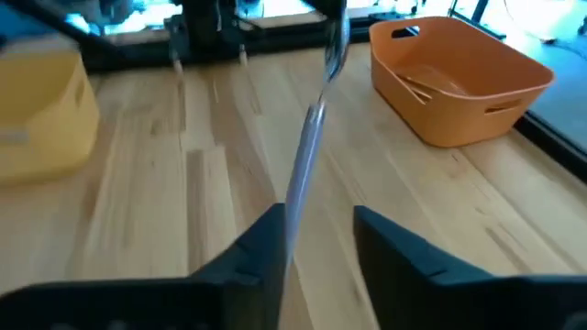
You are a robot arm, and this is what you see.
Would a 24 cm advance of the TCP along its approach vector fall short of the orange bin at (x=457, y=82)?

yes

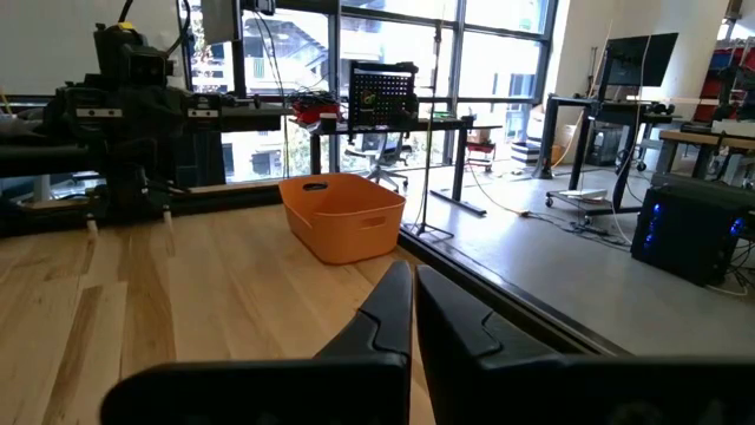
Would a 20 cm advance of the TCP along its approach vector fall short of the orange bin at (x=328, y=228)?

yes

